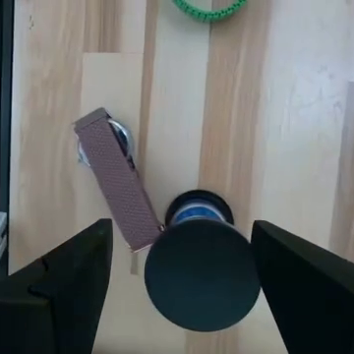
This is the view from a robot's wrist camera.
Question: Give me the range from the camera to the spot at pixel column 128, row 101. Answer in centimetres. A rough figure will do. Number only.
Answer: 22

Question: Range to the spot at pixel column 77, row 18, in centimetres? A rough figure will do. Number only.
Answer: 22

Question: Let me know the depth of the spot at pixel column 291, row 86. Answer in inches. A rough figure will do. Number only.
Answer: 8

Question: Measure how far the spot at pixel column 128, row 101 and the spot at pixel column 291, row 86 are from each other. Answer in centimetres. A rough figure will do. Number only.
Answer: 11

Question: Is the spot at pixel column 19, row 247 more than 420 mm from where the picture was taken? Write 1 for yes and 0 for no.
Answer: 0

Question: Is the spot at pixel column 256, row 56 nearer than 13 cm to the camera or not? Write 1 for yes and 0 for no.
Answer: 0

